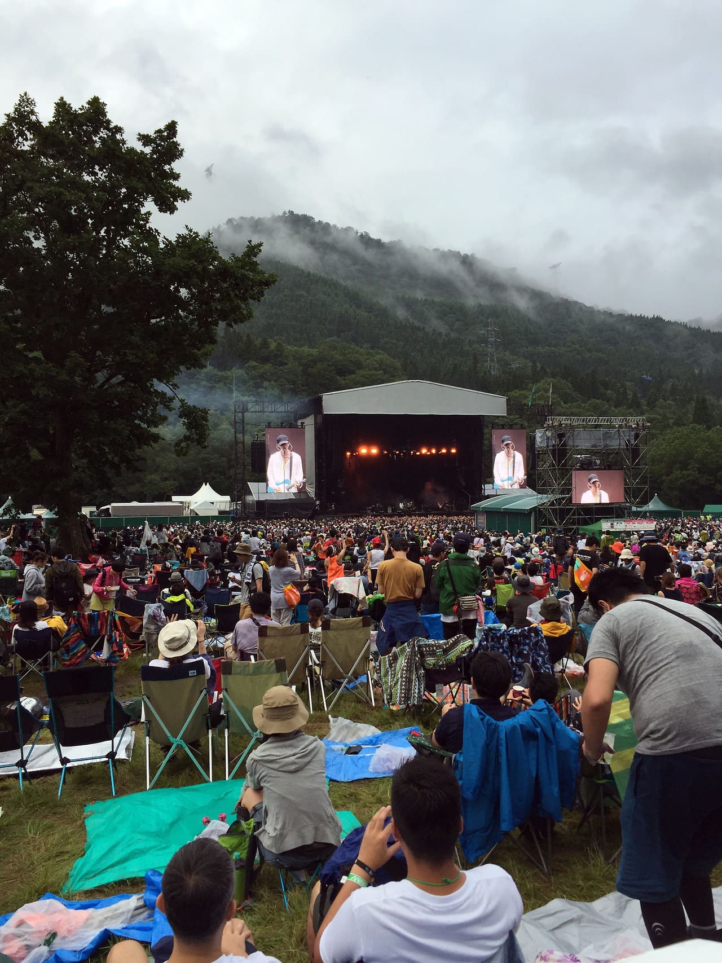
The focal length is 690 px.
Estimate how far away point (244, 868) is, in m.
3.045
